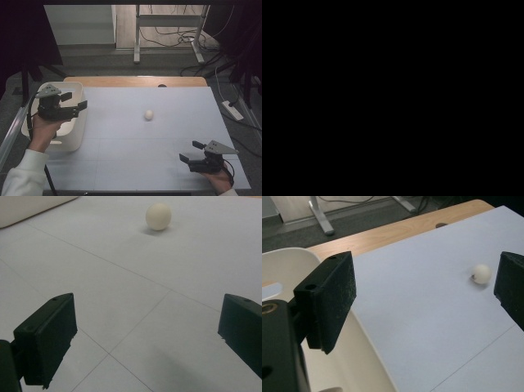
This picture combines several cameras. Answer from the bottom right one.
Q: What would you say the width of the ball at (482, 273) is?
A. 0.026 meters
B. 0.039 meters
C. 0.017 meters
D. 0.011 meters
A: B
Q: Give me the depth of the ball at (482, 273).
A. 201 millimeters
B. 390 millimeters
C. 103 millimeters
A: B
